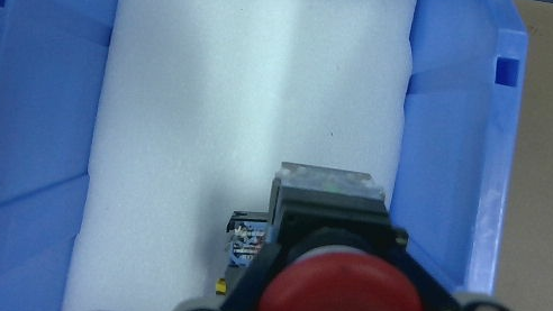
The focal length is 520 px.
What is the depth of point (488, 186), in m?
0.195
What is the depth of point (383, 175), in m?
0.299
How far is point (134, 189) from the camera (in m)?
0.294
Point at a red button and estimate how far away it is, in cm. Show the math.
Location: (334, 300)
Edge pixels: (260, 301), (419, 301)
Span in pixels = 419 − 260 = 159 px
Physical span ≈ 3.5 cm
Distance = focal length × physical span / span in pixels = 520 × 3.5 / 159 = 11.4 cm
